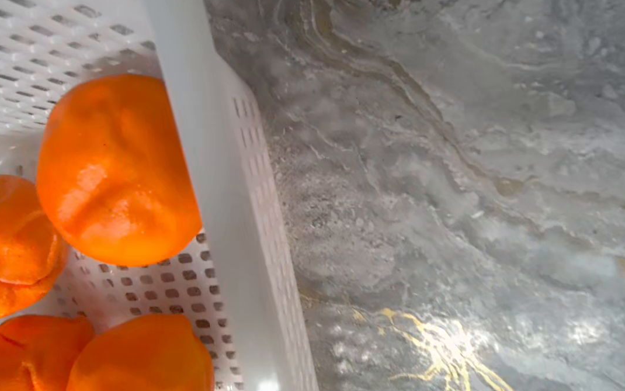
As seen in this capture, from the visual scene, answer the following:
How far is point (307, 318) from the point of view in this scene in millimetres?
206

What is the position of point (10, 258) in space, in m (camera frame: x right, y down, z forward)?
(-0.149, 0.029, 0.186)

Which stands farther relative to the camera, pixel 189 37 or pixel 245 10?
pixel 245 10

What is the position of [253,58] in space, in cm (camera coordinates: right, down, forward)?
(-2.9, -6.0, 18.7)

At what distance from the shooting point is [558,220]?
6.40 inches

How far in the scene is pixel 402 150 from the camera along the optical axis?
175 mm

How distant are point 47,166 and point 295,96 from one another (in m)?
0.10

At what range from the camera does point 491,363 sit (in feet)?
0.60

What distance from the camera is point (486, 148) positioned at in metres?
0.17

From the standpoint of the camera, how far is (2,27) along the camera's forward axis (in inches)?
4.75

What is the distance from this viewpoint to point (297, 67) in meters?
0.18

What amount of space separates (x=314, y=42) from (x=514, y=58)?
0.08m

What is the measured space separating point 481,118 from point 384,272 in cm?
7.6

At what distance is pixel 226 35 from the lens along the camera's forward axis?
0.620ft

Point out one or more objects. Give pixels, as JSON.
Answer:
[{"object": "white perforated basket", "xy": [275, 352]}]

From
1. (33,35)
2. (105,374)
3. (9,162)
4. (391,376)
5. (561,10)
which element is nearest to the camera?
(33,35)

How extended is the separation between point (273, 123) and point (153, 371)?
0.403ft

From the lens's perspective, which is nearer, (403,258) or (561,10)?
(561,10)
